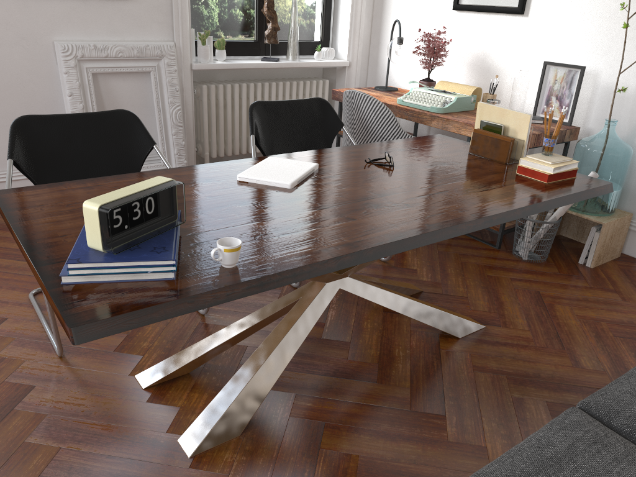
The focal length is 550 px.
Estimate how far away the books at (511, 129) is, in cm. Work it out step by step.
Endpoints: (474, 125), (528, 139)
Physical size ≈ 27.0 cm
Size in pixels = √((528 - 474)² + (139 - 125)²) = 56 px
Depth = focal length · physical size / size in pixels = 550 · 27.0 / 56 = 265.2 cm
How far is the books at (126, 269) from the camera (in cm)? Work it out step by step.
Endpoints: (68, 257), (177, 257)
Physical size ≈ 29.5 cm
Size in pixels = 177 - 68 = 109 px
Depth = focal length · physical size / size in pixels = 550 · 29.5 / 109 = 148.9 cm
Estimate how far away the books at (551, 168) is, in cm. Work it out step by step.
Endpoints: (518, 164), (577, 167)
Physical size ≈ 26.0 cm
Size in pixels = √((577 - 518)² + (167 - 164)²) = 59 px
Depth = focal length · physical size / size in pixels = 550 · 26.0 / 59 = 242.4 cm
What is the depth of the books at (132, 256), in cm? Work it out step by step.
Endpoints: (72, 247), (177, 246)
Physical size ≈ 27.9 cm
Size in pixels = √((177 - 72)² + (247 - 246)²) = 105 px
Depth = focal length · physical size / size in pixels = 550 · 27.9 / 105 = 146.1 cm
